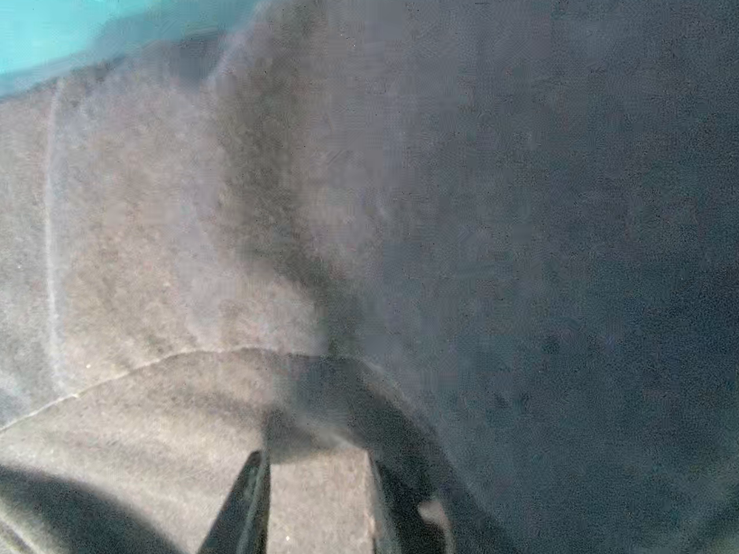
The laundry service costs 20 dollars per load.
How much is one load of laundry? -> One load of laundry costs 20 dollars.
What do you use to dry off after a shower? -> A towel
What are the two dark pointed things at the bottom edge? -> Gripper fingers
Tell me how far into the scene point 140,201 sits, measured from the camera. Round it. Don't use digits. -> three inches
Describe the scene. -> This is a blurry close-up of greyish fabric with seam lines, lit on the left and in dark shadow on the right. A patch of bright teal shows in the top left corner. Two dark gripper fingers reach in from the bottom.
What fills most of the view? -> Grey fabric with visible seams, seen up close, fills most of the view.
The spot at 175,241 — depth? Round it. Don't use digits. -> three inches
